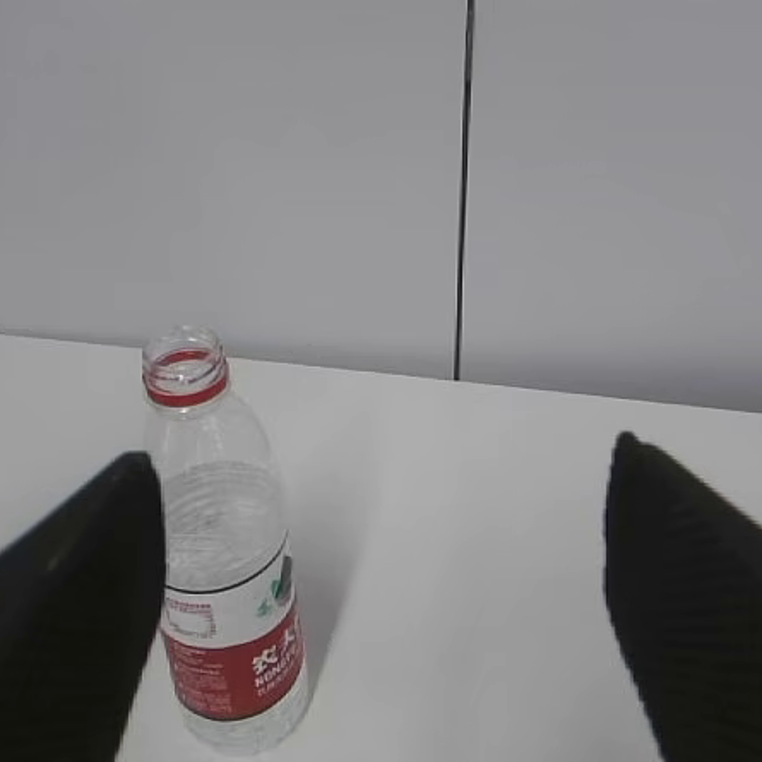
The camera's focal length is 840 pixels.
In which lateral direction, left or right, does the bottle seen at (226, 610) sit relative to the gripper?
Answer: left
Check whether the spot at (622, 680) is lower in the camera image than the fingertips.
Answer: yes
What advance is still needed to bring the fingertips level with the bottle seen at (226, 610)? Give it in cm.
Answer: 16.9 cm
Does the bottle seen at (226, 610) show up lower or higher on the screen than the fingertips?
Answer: lower
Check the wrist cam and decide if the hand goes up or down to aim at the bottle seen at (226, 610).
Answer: down
